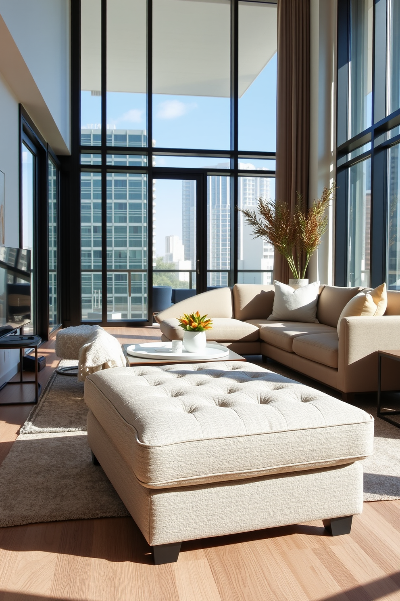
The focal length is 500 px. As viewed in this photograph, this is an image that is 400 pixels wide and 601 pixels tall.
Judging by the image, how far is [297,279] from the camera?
5.74 metres

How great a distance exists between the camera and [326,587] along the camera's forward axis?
1409mm

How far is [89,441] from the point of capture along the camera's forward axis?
2.27 m

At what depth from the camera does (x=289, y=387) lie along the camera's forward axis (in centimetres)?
194

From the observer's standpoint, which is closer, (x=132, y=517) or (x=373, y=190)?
(x=132, y=517)

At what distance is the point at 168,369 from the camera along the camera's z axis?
231cm

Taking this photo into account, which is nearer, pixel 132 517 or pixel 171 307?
pixel 132 517

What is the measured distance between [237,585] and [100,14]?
25.5 ft

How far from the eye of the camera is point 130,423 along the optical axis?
1.56 meters

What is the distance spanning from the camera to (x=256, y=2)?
750 cm

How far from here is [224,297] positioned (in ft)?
17.2

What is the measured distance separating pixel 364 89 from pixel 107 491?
570cm

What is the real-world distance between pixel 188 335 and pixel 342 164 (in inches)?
171

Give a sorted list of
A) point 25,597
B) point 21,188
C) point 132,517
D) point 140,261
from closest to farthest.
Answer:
1. point 25,597
2. point 132,517
3. point 21,188
4. point 140,261

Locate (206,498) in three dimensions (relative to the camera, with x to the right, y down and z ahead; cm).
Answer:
(2, 59, 150)

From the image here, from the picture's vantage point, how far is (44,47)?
4953mm

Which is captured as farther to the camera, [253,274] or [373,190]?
[253,274]

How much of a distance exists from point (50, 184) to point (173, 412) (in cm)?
543

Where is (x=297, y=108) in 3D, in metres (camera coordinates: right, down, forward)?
(1.39, -2.74, 7.14)

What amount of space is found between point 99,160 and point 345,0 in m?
3.92

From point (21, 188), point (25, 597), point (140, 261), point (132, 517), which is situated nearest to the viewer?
point (25, 597)

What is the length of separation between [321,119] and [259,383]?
5.75 metres

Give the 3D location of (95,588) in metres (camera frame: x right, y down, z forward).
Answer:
(-0.29, 0.80, 1.40)
